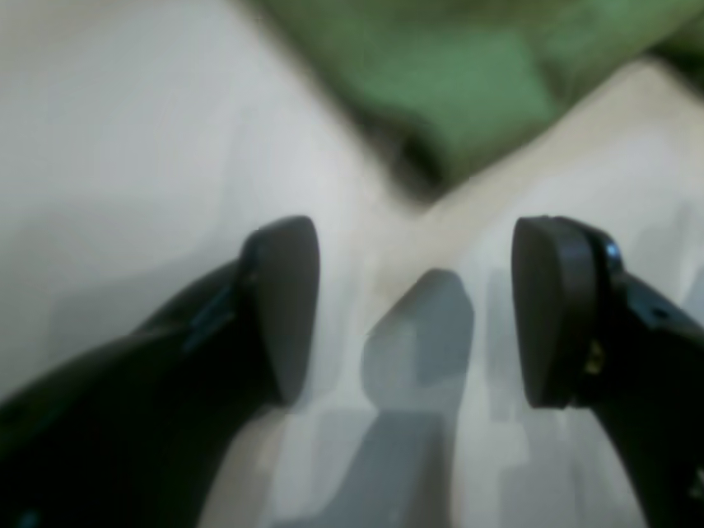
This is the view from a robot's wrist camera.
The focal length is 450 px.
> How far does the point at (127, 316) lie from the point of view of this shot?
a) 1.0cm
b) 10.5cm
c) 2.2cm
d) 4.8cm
b
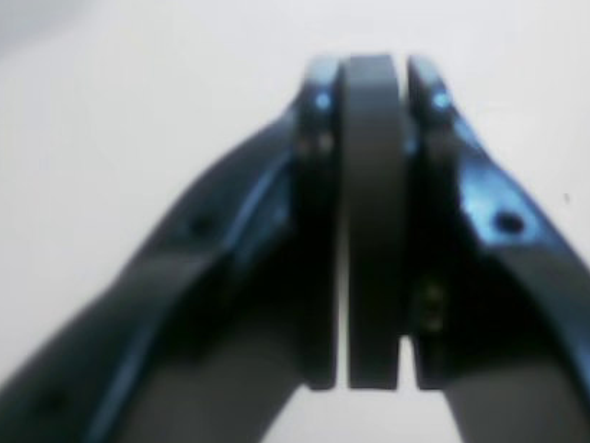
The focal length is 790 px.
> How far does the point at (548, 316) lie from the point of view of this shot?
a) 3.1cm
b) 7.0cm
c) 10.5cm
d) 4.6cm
b
